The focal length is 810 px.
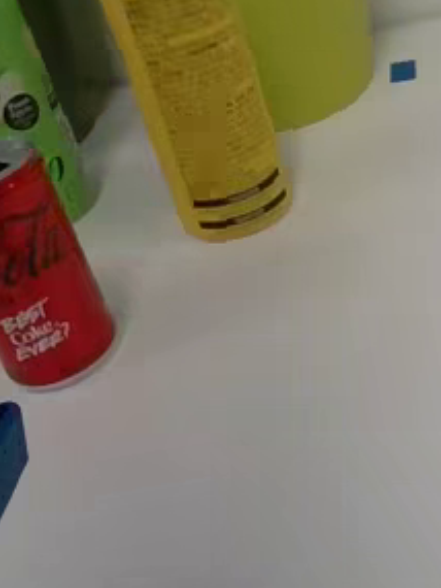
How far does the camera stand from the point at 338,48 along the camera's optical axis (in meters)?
0.524

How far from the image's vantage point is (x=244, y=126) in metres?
0.410

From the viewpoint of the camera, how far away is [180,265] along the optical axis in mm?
437

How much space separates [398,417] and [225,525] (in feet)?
0.238

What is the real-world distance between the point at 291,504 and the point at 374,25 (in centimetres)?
48.5

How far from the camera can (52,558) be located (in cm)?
30.3

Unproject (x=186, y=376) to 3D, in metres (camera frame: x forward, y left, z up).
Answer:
(0.361, 0.014, -0.035)

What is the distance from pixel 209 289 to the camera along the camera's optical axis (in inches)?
16.14

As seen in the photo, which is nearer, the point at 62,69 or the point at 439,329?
the point at 439,329

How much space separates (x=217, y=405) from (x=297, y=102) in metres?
0.259

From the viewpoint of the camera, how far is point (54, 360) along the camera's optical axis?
0.373 metres

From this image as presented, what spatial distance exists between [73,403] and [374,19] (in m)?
0.441

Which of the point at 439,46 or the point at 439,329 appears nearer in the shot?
the point at 439,329

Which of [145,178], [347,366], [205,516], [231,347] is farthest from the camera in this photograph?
[145,178]

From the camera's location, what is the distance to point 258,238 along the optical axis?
437 millimetres

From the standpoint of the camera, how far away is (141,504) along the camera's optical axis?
0.311m

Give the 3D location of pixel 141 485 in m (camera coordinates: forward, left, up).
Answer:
(0.317, 0.028, -0.070)

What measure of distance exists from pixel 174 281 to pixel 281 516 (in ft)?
0.559

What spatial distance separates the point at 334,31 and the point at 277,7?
0.050 m

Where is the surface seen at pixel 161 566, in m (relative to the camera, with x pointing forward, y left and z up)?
(0.285, 0.018, -0.089)

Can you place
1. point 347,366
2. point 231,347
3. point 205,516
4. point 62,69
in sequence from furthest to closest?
point 62,69 > point 231,347 > point 347,366 > point 205,516

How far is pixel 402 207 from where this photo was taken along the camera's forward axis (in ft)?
1.375
